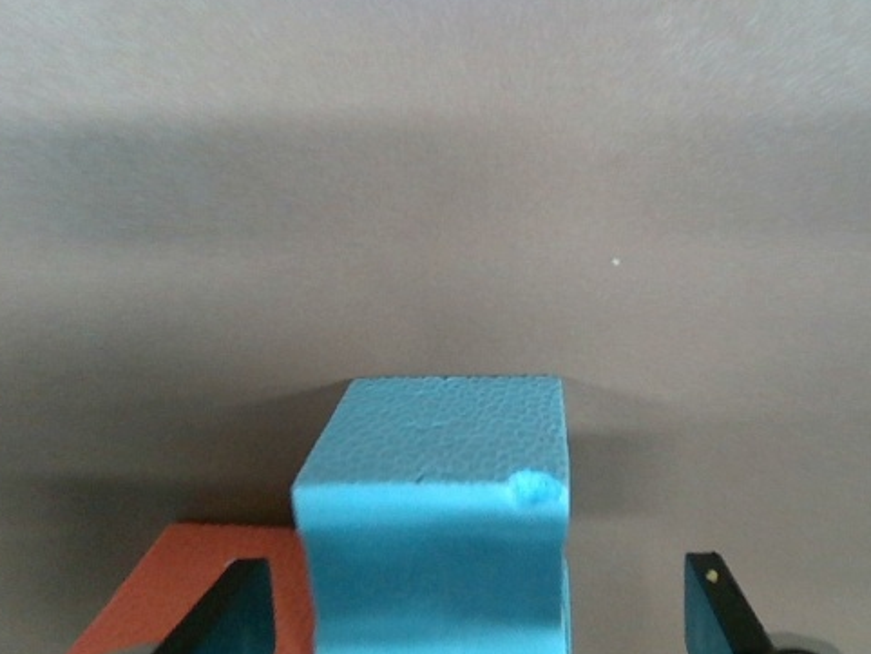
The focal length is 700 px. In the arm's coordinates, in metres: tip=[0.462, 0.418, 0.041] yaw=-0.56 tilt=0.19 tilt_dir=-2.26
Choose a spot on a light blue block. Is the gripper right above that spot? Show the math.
Light blue block: pixel (431, 542)
Spot straight below the gripper: (481, 564)
Offset right in the picture ≈ -0.007 m
Offset up in the picture ≈ 0.020 m
Picture right, in the arm's axes = (cos(yaw), sin(yaw)) = (cos(-0.56), sin(-0.56)) = (0.847, -0.531)
Picture up, in the arm's axes = (-sin(yaw), cos(yaw)) = (0.531, 0.847)
Move = offset right · picture right + offset up · picture up = -0.007 · (0.847, -0.531) + 0.020 · (0.531, 0.847) = (0.005, 0.021) m
Target = tip + move = (0.462, 0.418) + (0.005, 0.021) = (0.467, 0.439) m
Length of the move = √(0.005² + 0.021²) = 0.022 m
Lined up (within 0.02 m)? 0.022 ≥ 0.02, so no
